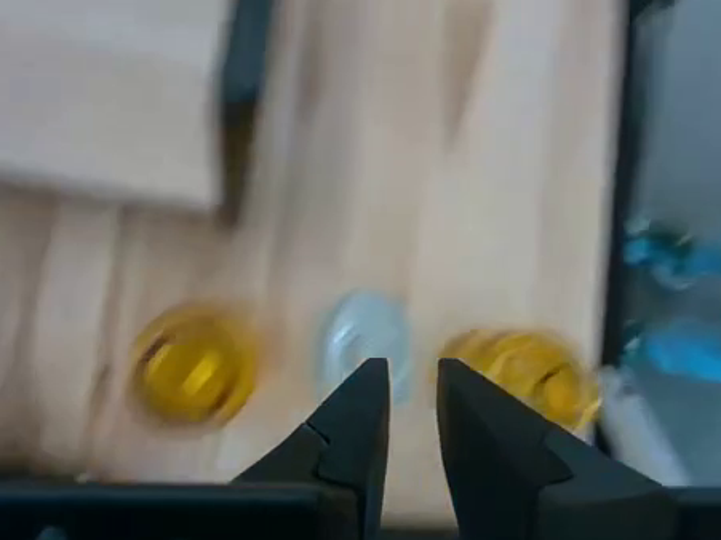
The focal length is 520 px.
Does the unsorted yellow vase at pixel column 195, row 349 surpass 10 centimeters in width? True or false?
false
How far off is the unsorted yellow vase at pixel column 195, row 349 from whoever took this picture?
29.7 centimeters
